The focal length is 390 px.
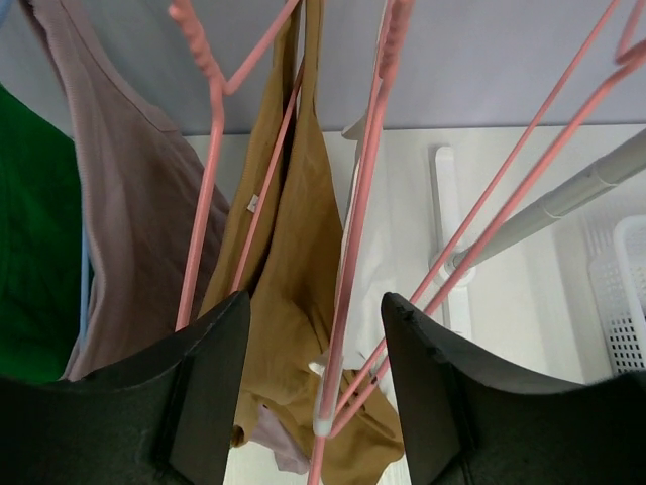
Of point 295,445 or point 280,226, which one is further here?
point 295,445

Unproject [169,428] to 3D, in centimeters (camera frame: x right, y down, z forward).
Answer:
(-2.7, 3.2, 6.9)

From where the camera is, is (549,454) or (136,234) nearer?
(549,454)

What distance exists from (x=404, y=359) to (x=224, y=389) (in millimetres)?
51

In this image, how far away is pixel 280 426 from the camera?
1.525 feet

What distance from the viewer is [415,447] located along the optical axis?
3.90 inches

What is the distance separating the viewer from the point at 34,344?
9.90 inches

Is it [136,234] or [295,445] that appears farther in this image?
[295,445]

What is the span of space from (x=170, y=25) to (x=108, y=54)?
0.270 feet

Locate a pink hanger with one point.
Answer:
(267,182)

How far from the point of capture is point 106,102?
0.255 meters

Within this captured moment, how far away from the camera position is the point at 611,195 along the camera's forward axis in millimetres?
613

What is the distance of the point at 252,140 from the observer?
0.236m

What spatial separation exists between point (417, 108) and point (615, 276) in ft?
1.131

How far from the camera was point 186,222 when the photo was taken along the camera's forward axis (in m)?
0.414

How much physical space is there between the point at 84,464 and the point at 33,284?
0.271 metres

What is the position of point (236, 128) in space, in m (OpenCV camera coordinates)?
(-0.131, -0.175, 0.584)

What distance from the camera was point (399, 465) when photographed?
488 millimetres
